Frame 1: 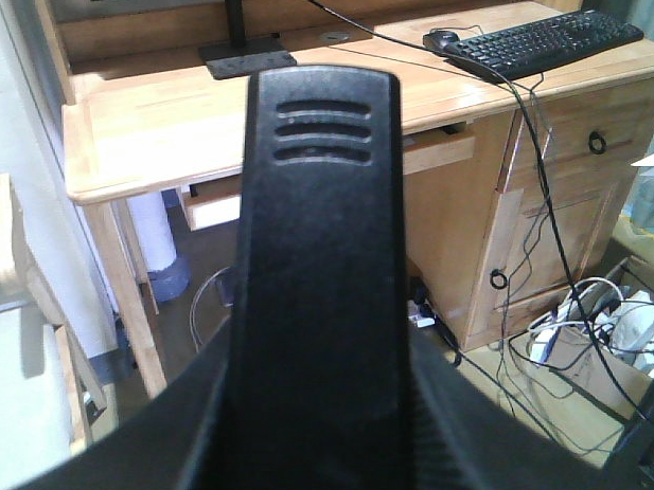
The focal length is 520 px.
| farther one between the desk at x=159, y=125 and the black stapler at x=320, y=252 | desk |
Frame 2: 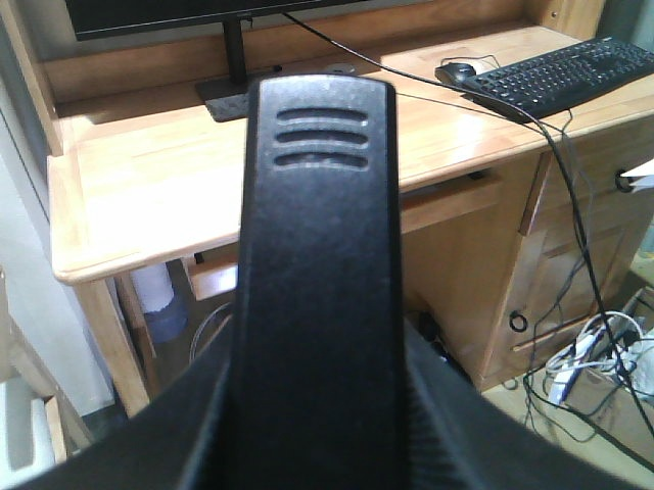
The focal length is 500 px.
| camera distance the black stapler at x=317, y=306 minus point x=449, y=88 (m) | -0.890 |
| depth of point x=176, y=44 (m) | 1.011 |
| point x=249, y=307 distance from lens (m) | 0.091 |
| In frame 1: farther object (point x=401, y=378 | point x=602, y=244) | point x=602, y=244 |
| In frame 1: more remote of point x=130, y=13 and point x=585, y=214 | point x=585, y=214 |
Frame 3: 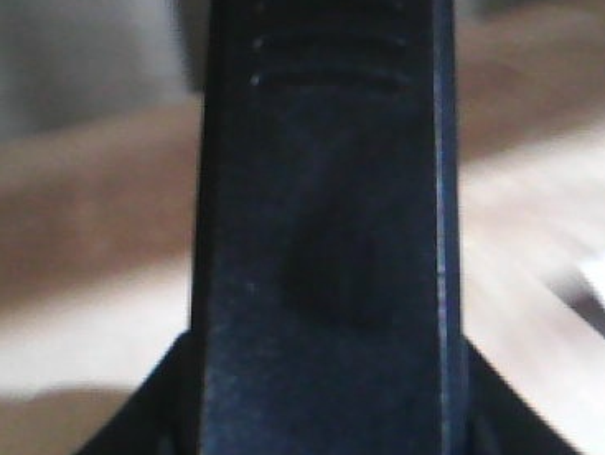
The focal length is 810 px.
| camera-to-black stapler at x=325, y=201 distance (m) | 0.089 |
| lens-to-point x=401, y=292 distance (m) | 0.087 |
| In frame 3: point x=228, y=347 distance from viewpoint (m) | 0.086 |
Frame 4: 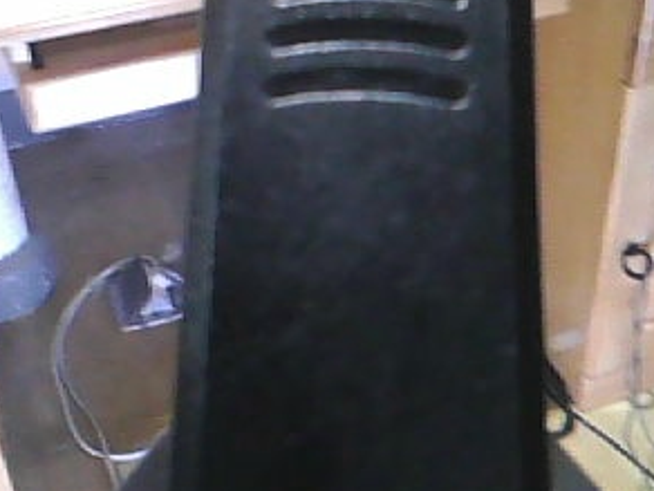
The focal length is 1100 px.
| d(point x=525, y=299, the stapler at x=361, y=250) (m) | 0.016 |
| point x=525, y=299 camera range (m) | 0.100 |
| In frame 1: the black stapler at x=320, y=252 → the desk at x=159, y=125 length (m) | 0.822 |
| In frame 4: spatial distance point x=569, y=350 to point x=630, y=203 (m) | 0.275 |
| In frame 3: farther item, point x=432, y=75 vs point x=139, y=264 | point x=139, y=264 |
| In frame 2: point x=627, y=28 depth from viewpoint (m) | 1.481 |
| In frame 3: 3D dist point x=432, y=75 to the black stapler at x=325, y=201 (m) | 0.020 |
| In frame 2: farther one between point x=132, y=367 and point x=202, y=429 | point x=132, y=367 |
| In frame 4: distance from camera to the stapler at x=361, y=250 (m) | 0.099 |
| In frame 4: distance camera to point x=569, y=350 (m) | 1.510 |
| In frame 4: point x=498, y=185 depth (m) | 0.103 |
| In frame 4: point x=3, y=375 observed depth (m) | 1.618 |
